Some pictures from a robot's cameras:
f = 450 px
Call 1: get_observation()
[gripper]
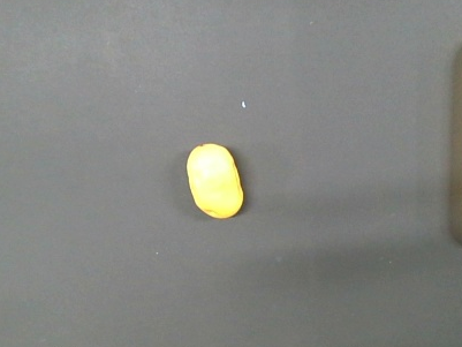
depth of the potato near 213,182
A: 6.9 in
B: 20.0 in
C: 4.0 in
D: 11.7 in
B
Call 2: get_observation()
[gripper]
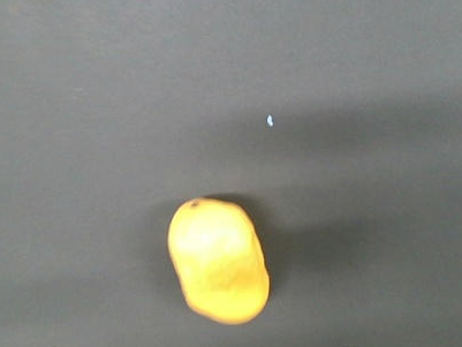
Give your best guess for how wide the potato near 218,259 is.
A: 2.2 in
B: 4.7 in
A
